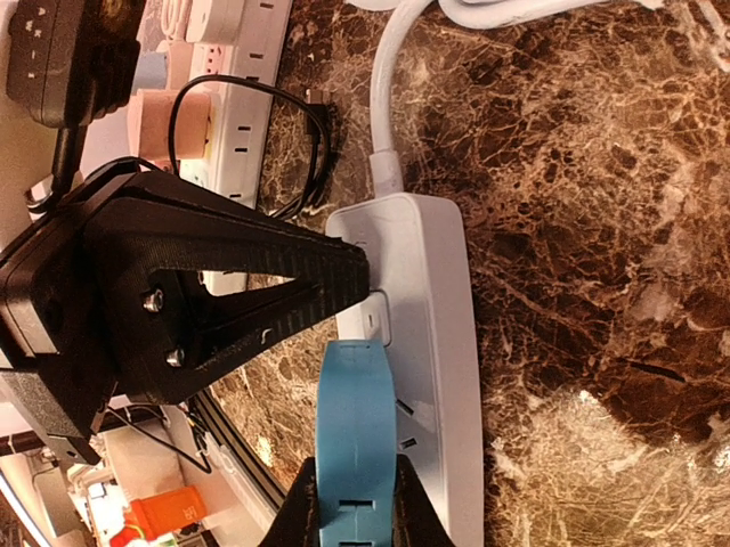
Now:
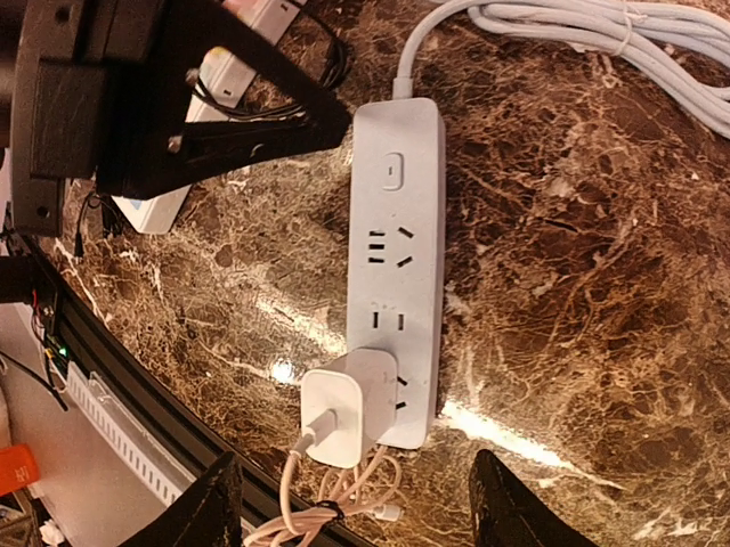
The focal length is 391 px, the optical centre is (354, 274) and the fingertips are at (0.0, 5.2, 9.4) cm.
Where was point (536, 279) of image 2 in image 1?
[614, 450]
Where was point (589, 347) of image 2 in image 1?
[684, 540]
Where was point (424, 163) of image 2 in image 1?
[412, 308]
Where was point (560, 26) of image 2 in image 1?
out of view
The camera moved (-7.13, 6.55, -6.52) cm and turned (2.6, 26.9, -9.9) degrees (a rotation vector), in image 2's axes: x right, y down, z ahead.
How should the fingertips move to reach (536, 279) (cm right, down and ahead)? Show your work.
Match in image 1: (614, 450)
Lens distortion: too large to triangulate
Estimated depth ≈ 18.0 cm
Right of the camera ≈ 9.0 cm
Down from the camera ≈ 0.3 cm
Offset = (right, down, depth) - fingertips = (9.0, 0.3, 18.0) - (0.0, 5.2, 9.4) = (9.0, -4.9, 8.6) cm
Between the fingers? no
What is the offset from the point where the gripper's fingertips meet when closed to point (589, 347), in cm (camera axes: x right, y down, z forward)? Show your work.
Match in image 1: (684, 540)
Lens distortion: too large to triangulate
Estimated depth ≈ 16.9 cm
Right of the camera ≈ 11.7 cm
Down from the camera ≈ 3.6 cm
Offset = (right, down, depth) - fingertips = (11.7, 3.6, 16.9) - (0.0, 5.2, 9.4) = (11.7, -1.6, 7.5) cm
Between the fingers? no
